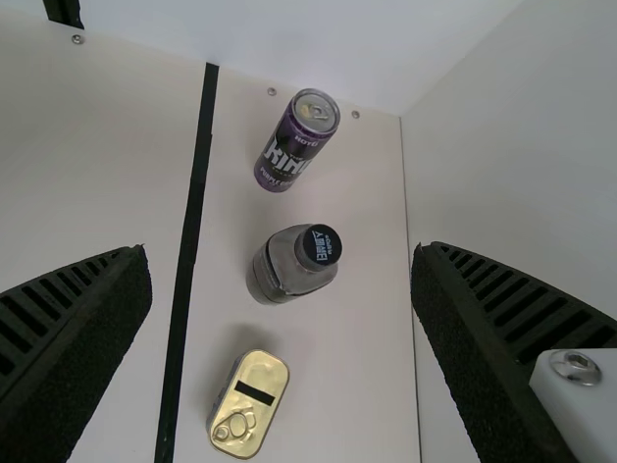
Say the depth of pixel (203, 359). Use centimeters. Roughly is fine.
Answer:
43 cm
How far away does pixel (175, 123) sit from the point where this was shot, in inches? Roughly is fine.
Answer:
20 in
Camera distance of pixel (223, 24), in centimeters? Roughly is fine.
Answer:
48 cm
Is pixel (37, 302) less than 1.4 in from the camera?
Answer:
no
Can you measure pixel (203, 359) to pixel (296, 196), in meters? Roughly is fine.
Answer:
0.24 m
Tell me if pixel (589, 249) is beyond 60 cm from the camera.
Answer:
no
